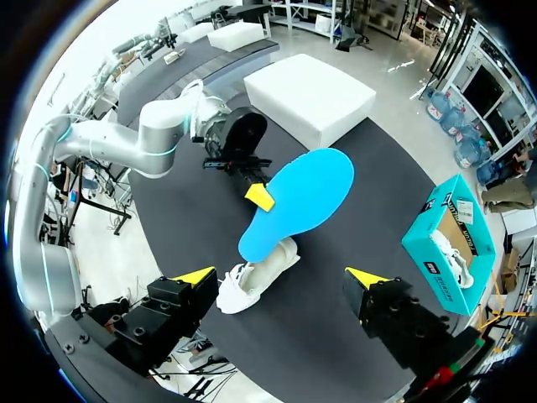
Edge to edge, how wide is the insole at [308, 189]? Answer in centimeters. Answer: 8.7 centimeters.
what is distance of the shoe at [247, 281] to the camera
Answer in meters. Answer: 0.387 meters.
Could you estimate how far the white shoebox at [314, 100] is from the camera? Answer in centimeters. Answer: 45.2 centimeters.
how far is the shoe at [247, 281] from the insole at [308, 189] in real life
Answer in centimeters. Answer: 28.7 centimeters.
